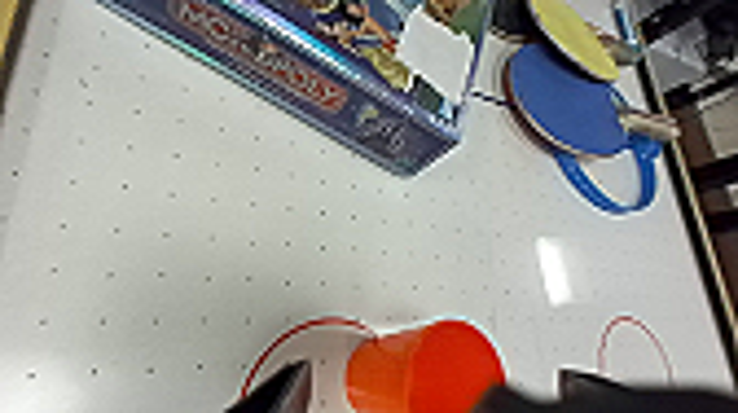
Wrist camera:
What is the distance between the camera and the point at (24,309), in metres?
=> Approximately 0.205 metres.
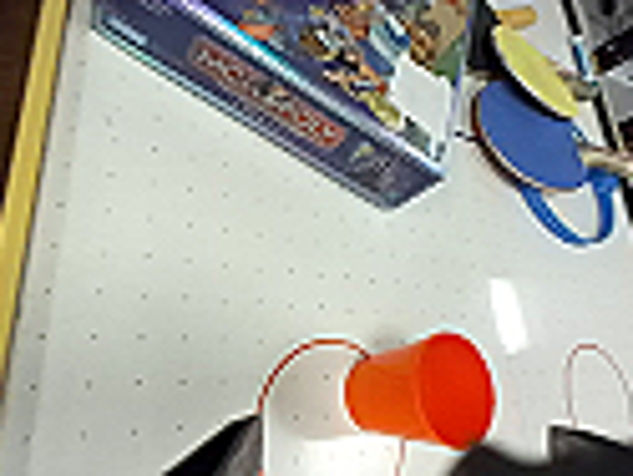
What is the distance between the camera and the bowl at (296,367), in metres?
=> Approximately 0.329 metres.
